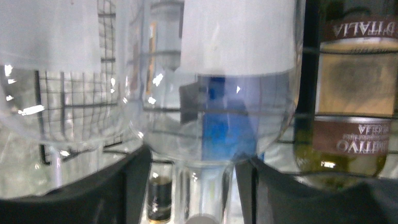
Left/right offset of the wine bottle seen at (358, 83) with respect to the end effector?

About 0.120 m right, I think.

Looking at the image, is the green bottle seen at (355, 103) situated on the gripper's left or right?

Right.

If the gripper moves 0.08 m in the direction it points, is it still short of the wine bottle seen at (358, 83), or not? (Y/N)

N

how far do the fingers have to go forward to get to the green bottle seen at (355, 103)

Looks like 0.036 m.

